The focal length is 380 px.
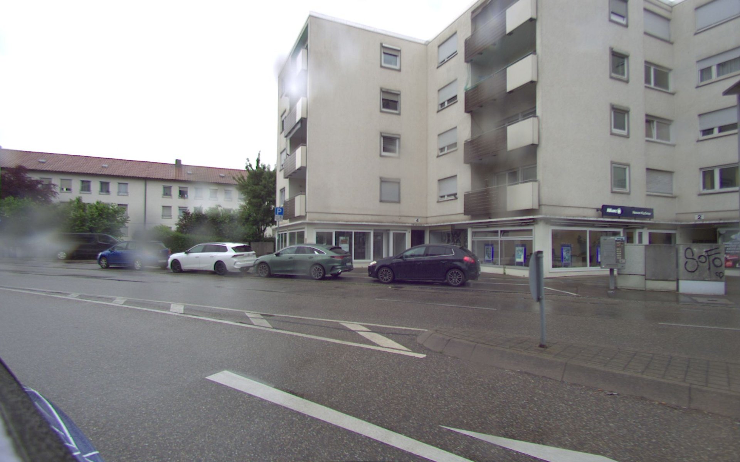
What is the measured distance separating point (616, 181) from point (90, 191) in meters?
53.2

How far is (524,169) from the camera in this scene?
19.9 meters

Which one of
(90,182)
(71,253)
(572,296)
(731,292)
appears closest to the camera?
(572,296)

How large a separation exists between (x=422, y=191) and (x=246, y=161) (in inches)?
745

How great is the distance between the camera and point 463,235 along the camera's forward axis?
22.8 metres

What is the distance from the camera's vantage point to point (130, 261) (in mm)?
19980

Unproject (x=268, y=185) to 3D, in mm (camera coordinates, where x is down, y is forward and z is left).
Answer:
(-3955, 35394, 8777)

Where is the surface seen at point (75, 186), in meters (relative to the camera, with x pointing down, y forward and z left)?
(-4.98, 45.74, 34.36)

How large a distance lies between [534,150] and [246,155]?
26.5 metres

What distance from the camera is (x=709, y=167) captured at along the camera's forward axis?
19.8 m

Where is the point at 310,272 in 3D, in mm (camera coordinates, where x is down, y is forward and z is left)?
(1687, 15759, 2193)

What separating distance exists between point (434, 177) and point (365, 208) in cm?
489

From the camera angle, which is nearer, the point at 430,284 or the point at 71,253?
the point at 430,284

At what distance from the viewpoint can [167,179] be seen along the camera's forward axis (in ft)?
163

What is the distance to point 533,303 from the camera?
16.8 metres

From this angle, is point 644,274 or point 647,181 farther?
point 647,181

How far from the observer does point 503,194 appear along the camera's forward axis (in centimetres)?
1822

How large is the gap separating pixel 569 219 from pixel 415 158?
34.4ft

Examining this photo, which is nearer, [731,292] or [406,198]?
[731,292]

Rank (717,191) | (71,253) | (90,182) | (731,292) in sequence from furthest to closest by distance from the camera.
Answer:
(90,182)
(71,253)
(717,191)
(731,292)

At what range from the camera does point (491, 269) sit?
19.5 m

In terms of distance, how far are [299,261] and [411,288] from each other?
19.1 feet

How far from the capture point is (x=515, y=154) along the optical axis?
65.0 feet
